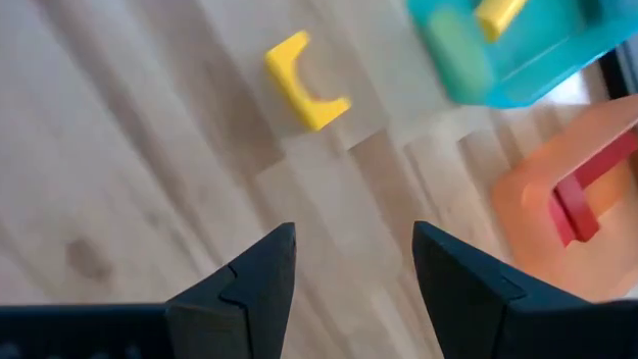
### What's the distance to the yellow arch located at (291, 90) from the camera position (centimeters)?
Roughly 21.9 cm.

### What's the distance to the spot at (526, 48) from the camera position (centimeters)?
Roughly 29.9 cm.

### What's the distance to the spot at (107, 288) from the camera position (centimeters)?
Roughly 22.8 cm.

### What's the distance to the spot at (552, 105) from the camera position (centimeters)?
Roughly 31.5 cm.

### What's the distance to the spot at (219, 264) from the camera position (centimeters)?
Roughly 24.7 cm.

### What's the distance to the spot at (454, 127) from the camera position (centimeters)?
Roughly 29.0 cm.

